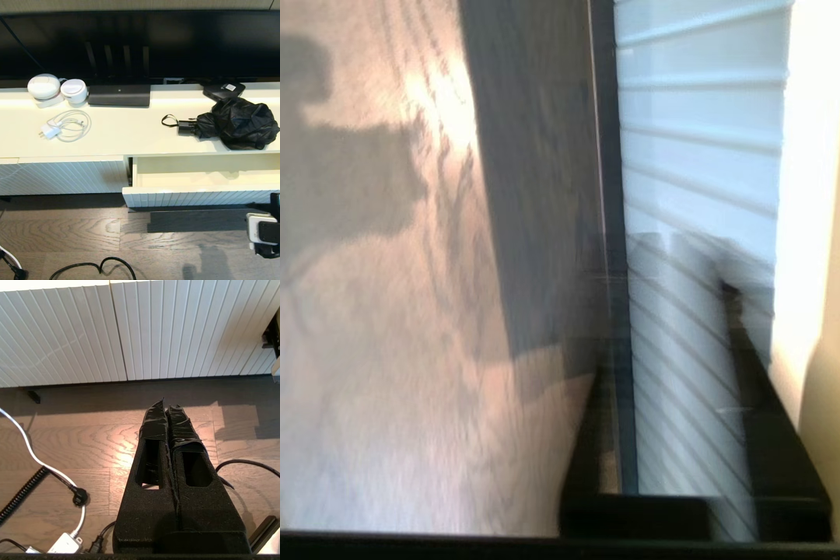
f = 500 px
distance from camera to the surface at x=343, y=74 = 48.5 centimeters
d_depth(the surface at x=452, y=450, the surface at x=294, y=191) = 13.4 centimeters
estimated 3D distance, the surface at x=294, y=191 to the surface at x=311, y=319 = 13.1 centimeters
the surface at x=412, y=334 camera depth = 57.8 centimeters
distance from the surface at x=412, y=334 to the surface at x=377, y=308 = 4.6 centimeters
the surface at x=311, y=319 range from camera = 54.4 centimeters
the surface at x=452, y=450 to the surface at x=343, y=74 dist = 43.3 centimeters
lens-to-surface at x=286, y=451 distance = 57.8 centimeters
